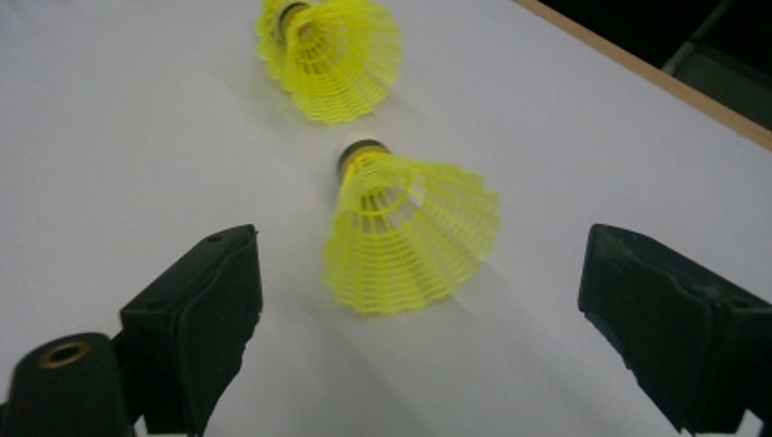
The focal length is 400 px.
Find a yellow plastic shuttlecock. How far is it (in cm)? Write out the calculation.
Pixel: (328, 46)
Opposite edges: (266, 61), (399, 61)
Size in pixels = 399 - 266 = 133 px
Physical size ~ 7.3 cm
Depth = focal length * physical size / size in pixels = 400 * 7.3 / 133 = 22.0 cm
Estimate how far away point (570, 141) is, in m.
0.26
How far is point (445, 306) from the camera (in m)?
0.16
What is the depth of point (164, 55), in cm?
22.7
